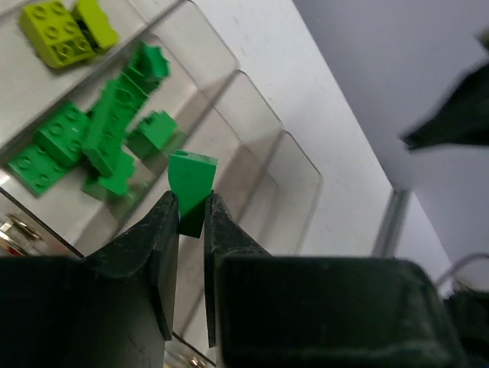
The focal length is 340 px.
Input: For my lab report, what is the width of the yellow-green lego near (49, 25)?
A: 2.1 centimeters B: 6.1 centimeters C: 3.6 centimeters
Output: C: 3.6 centimeters
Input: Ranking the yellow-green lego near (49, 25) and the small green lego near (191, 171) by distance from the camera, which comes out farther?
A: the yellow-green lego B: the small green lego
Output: A: the yellow-green lego
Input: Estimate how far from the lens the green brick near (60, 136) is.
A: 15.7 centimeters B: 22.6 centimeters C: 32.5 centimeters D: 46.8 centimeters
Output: B: 22.6 centimeters
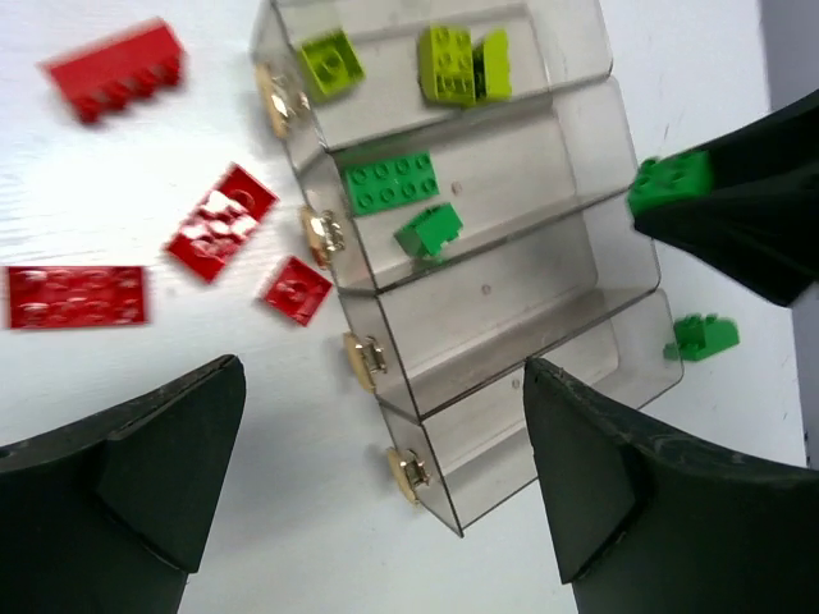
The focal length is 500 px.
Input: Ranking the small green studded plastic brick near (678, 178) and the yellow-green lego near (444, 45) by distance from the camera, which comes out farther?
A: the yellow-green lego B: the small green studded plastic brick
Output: A: the yellow-green lego
